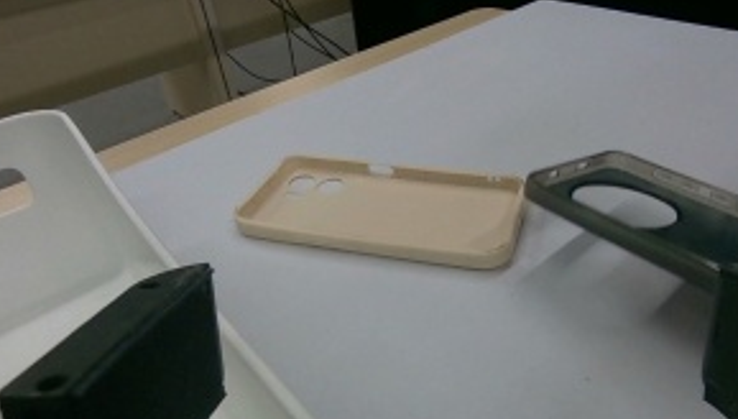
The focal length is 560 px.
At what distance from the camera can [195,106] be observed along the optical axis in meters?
2.013

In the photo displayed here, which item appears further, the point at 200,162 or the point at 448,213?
the point at 200,162

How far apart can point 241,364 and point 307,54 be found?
188.5 centimetres

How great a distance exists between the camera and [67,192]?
0.294 metres

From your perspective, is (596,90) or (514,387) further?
(596,90)

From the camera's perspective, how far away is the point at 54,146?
0.927ft

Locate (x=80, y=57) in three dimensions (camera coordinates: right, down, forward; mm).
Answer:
(-748, -393, 1540)

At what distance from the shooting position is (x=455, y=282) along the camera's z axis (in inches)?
11.13

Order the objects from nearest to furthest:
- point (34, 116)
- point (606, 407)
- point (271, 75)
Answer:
point (606, 407), point (34, 116), point (271, 75)

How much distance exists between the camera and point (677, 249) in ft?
0.690

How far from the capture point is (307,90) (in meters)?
0.578

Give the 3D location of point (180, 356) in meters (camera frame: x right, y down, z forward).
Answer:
(-0.028, 0.022, 0.083)

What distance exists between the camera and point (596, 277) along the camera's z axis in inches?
10.72

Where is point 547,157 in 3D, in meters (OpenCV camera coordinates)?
(0.123, -0.036, 0.373)

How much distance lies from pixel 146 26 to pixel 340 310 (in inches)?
61.02

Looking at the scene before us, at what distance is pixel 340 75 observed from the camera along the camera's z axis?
601 millimetres

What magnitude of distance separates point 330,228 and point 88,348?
0.873 feet

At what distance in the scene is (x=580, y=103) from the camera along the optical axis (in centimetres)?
43.1

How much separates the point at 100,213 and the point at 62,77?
4.734ft

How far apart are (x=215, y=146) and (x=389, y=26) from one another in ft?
4.137

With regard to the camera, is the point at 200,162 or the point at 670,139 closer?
the point at 670,139

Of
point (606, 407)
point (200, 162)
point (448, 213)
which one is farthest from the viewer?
point (200, 162)

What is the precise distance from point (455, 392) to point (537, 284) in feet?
0.256
